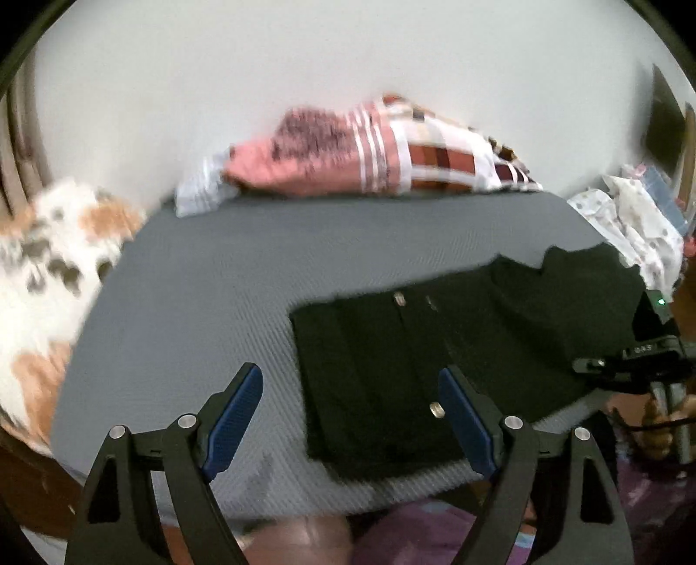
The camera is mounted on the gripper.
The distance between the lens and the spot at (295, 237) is 397 millimetres.
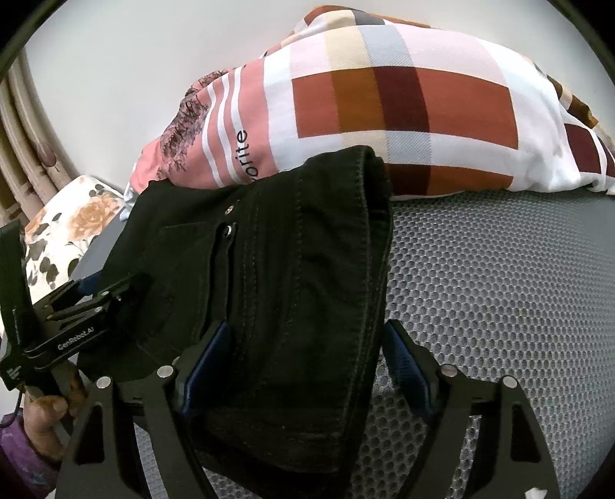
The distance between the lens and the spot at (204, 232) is 157 millimetres.
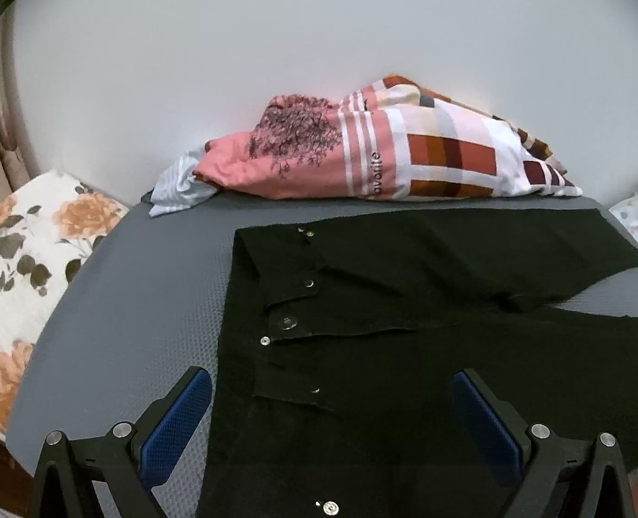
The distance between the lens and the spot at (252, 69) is 458 millimetres.
